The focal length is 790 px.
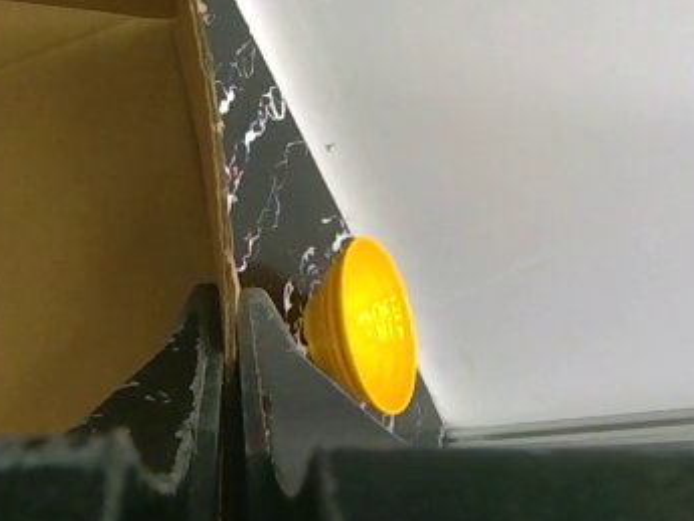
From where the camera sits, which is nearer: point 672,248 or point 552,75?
point 552,75

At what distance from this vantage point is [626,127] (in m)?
0.620

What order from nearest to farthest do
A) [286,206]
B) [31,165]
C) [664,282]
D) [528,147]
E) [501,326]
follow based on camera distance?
[31,165]
[286,206]
[528,147]
[664,282]
[501,326]

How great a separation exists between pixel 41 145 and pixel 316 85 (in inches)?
19.30

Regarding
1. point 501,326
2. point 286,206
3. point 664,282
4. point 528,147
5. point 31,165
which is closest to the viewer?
point 31,165

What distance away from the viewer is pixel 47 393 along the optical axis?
17.7 centimetres

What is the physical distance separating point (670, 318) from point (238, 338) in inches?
26.63

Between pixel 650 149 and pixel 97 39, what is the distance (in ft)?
1.775

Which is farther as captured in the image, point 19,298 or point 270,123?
point 270,123

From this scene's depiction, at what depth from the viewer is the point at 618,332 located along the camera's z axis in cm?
74.4

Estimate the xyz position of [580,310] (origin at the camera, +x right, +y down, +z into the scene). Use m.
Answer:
(0.204, 0.043, 0.738)

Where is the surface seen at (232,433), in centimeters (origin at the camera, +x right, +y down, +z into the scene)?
(-1.4, 2.1, 9.8)

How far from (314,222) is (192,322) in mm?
509

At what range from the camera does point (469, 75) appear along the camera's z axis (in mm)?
618

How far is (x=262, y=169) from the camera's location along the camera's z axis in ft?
1.854

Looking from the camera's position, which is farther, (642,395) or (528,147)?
(642,395)

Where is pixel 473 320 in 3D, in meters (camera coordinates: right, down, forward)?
(0.116, 0.055, 0.772)

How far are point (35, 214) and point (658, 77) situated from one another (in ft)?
1.714

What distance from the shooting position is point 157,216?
0.171 m

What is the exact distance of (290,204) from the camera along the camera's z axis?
59.6 centimetres

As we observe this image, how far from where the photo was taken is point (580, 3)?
56.6 cm

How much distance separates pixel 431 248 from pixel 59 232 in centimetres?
57.1

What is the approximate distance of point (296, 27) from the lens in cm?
61.8
